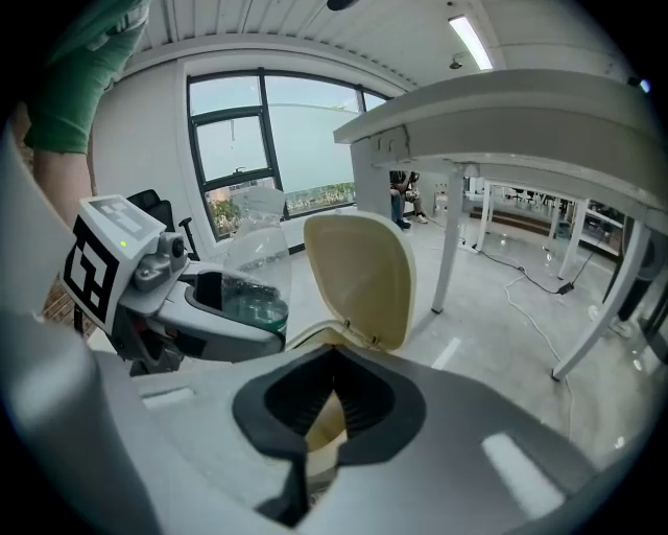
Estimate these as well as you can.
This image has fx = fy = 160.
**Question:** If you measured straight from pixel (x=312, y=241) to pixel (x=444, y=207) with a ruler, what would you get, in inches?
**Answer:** I get 125.1 in.

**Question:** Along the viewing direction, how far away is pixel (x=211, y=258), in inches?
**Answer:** 61.5 in from the camera.

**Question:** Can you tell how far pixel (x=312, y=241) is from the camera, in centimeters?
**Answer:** It's about 22.9 cm away.

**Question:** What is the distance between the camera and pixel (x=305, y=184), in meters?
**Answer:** Depth: 2.035 m.

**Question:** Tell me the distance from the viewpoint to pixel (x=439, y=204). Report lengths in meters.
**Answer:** It's 2.471 m away.

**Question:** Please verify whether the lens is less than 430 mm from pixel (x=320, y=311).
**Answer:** No.

